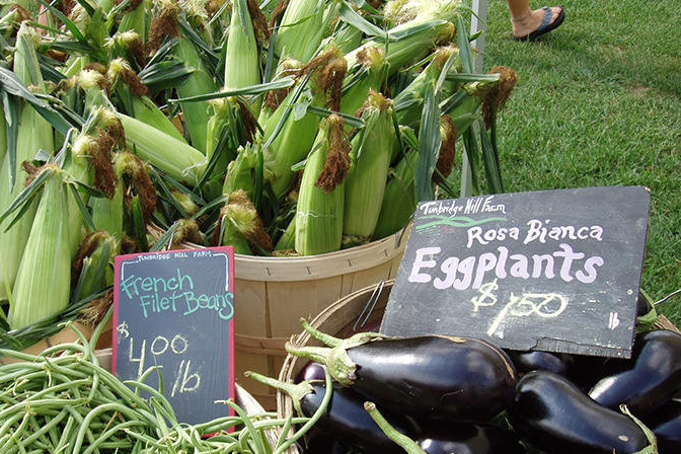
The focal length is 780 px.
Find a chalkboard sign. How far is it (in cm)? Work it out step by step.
Location: (526, 270)
Edge pixels: (394, 282), (641, 259)
Size in the image = √((641 - 394)² + (282 - 259)²) = 248 px
Physical size ≈ 21.8 cm
Distance = focal length × physical size / size in the image = 780 × 21.8 / 248 = 68.6 cm
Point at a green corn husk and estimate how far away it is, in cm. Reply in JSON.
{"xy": [16, 179], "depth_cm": 85.1}
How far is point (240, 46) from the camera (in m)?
1.001
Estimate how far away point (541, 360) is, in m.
0.645
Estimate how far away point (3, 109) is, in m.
0.903
